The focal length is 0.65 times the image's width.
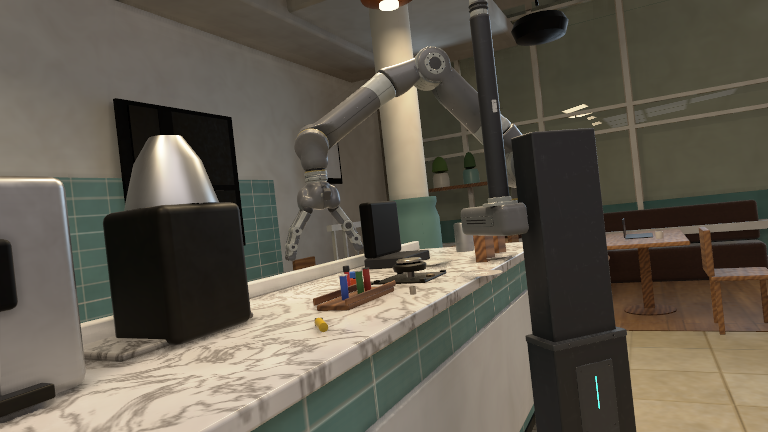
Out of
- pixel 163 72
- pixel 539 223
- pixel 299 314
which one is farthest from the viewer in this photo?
pixel 163 72

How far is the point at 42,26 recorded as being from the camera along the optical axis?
4037 mm

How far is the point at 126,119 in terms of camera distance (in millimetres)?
4498

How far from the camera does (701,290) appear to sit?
5.80 m

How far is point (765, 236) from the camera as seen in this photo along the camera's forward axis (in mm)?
6378

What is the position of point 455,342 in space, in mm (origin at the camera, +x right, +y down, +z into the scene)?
(271, 480, 1917)

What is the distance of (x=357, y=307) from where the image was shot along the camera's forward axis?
5.629 ft

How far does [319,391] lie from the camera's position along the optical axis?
113.6cm

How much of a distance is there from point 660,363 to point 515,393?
172.4 cm

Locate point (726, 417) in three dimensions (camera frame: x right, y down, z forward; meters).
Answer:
(1.833, 1.078, 2.707)

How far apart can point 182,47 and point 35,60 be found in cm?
155.7

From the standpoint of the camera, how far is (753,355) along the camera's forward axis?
11.744 ft

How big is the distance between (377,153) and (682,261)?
4.96m

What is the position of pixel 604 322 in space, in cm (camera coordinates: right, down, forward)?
(57.0, 27.5, 130.7)

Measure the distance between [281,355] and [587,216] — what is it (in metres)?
0.84

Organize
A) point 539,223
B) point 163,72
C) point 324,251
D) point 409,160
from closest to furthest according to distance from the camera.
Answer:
point 539,223 → point 409,160 → point 163,72 → point 324,251

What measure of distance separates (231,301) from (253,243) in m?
4.38

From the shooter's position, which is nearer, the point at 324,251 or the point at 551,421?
the point at 551,421

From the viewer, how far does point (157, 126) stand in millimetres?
4752

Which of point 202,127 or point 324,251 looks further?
point 324,251

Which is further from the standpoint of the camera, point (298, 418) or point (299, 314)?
point (299, 314)

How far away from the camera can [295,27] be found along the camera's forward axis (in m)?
5.75

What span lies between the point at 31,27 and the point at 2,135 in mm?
923
